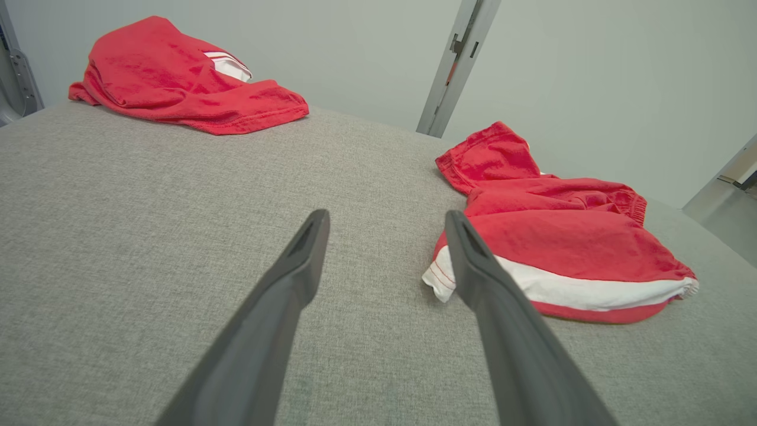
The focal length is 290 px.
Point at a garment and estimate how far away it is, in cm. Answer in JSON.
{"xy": [562, 237], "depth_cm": 25.4}
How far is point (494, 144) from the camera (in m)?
0.37
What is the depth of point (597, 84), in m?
0.72
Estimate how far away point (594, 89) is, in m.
0.72
